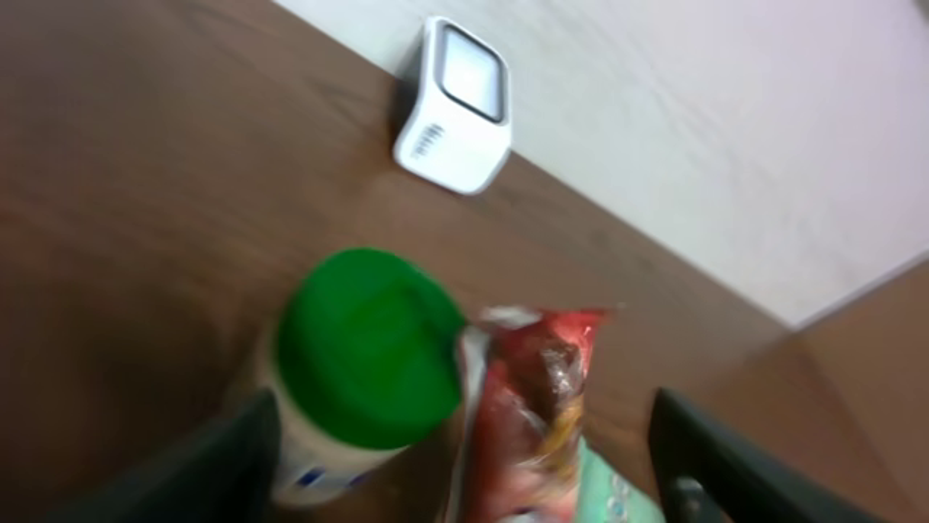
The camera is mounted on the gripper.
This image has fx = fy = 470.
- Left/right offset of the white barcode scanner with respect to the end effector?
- 0.3 inches to the left
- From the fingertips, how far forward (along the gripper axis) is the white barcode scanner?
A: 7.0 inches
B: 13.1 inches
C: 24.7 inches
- B
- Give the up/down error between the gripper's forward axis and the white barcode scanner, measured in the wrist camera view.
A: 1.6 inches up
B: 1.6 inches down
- A
